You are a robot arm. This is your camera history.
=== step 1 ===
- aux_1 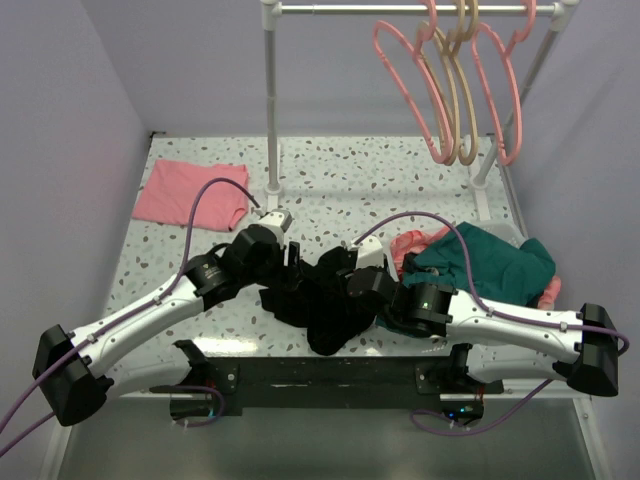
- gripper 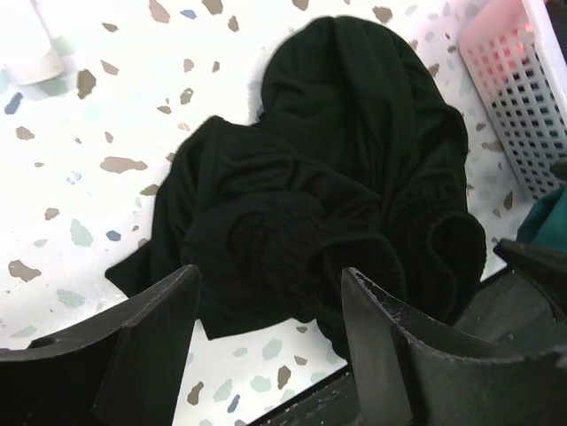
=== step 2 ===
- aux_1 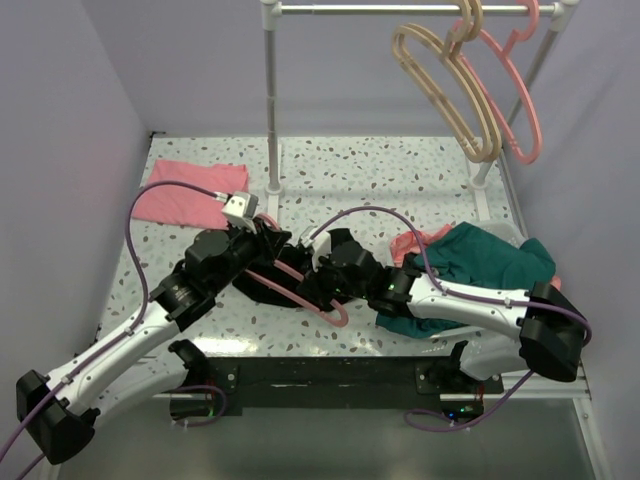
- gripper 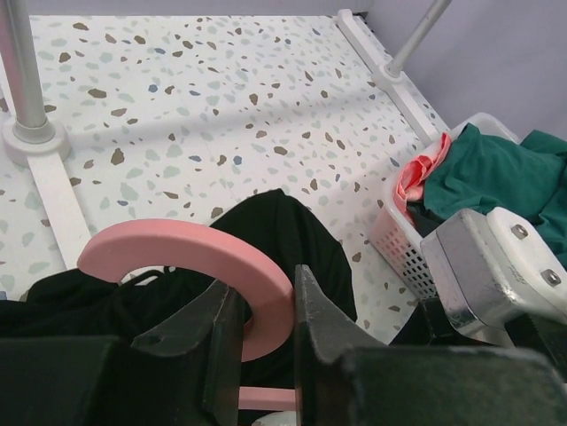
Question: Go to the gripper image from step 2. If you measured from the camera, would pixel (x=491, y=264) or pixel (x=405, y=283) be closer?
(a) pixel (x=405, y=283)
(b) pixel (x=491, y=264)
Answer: b

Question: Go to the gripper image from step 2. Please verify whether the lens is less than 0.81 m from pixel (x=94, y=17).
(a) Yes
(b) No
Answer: a

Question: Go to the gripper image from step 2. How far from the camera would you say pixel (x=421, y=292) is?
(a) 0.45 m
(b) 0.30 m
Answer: a

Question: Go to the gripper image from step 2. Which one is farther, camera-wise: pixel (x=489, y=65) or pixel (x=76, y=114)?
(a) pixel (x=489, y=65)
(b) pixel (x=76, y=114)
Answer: a

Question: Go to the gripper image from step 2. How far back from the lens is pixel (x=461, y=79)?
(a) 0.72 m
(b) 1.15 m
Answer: a

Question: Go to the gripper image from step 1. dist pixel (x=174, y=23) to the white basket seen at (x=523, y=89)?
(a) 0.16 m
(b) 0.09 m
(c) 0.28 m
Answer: c

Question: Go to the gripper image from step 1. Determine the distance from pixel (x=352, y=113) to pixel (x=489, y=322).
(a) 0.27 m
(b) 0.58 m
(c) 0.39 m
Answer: a

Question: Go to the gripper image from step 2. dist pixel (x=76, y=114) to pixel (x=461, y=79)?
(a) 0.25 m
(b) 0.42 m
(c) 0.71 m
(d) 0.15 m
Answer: c

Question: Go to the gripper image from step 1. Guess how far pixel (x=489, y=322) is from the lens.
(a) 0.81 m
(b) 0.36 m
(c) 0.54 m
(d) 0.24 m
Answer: b

